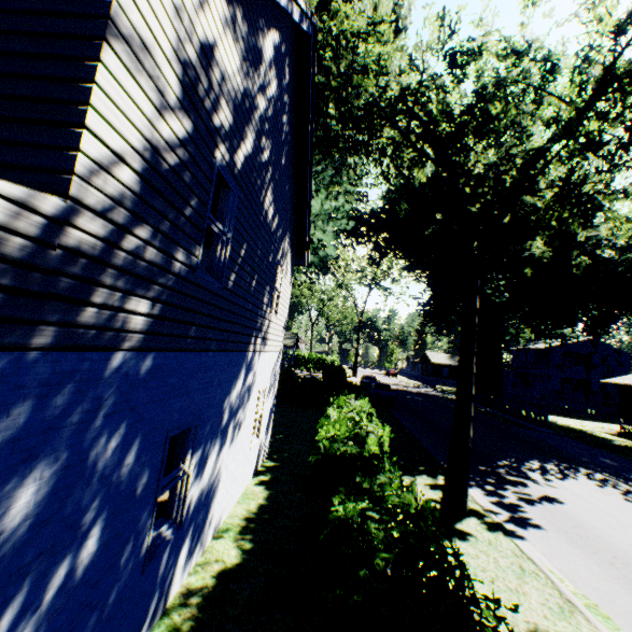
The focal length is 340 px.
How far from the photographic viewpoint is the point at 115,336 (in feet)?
9.54

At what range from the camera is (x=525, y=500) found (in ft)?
36.0

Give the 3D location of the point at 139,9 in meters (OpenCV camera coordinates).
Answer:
(-1.40, -2.42, 2.64)

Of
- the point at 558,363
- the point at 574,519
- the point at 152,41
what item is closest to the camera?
the point at 152,41

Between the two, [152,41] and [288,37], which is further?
[288,37]

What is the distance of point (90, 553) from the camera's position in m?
2.98

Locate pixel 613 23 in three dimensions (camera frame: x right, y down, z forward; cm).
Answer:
(537, -531, 618)

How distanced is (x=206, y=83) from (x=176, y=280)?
2.31 meters

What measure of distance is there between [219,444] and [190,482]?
121 cm

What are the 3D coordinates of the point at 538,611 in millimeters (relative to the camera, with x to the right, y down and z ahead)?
(3561, 4717, 5683)

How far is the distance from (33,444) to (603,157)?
10794mm

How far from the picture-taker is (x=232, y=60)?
179 inches

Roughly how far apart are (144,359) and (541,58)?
11363 mm

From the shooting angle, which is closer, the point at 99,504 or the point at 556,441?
the point at 99,504

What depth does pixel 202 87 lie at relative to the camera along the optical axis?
384 cm

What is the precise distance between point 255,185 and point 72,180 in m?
4.45

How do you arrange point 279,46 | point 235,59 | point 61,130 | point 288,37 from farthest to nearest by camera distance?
1. point 288,37
2. point 279,46
3. point 235,59
4. point 61,130

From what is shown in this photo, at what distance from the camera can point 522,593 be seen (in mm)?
6066

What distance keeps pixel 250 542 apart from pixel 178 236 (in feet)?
19.4

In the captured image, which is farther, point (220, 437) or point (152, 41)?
point (220, 437)

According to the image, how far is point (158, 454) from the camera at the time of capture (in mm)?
3977

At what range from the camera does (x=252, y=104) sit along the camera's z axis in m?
5.61

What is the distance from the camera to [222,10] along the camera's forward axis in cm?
406
